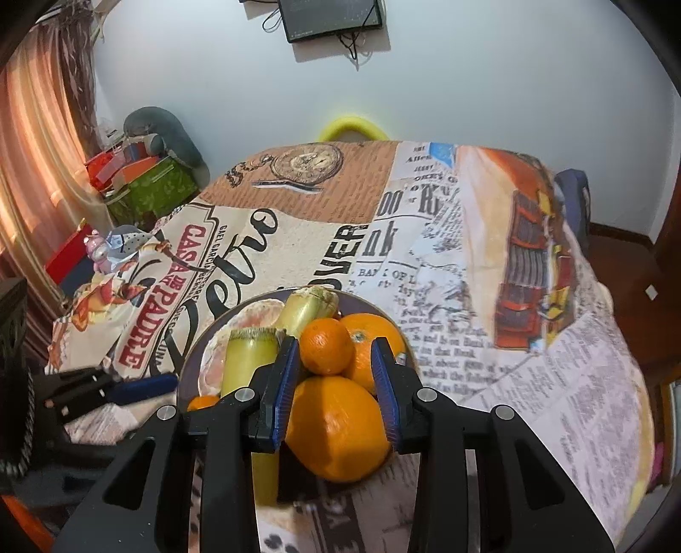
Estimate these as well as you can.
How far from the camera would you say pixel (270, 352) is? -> I'd estimate 13.2 cm.
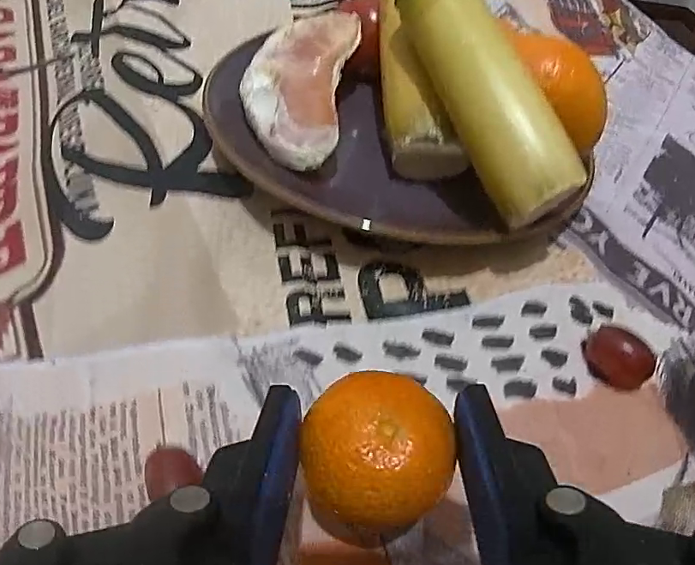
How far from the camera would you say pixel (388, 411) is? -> I'd estimate 10.9 cm.
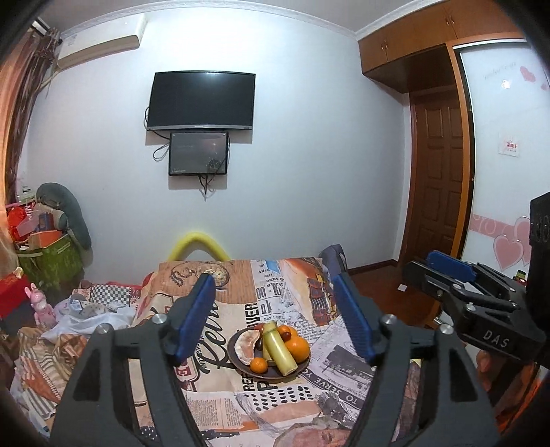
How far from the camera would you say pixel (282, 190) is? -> I'd estimate 157.4 cm.
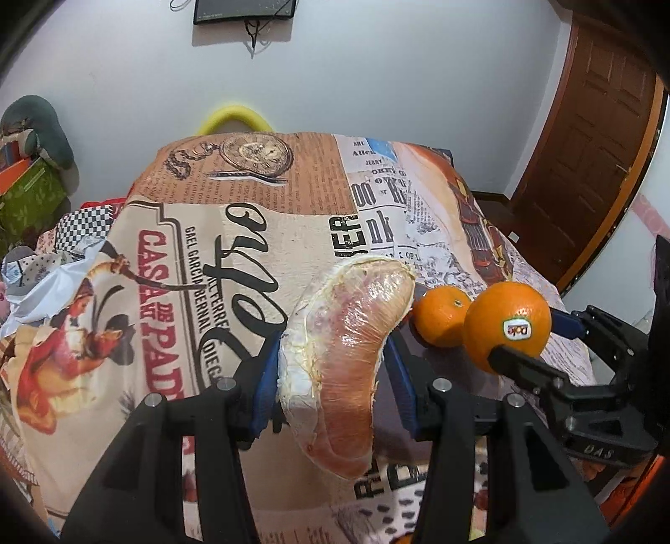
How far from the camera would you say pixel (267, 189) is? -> I'd estimate 35.1 cm.
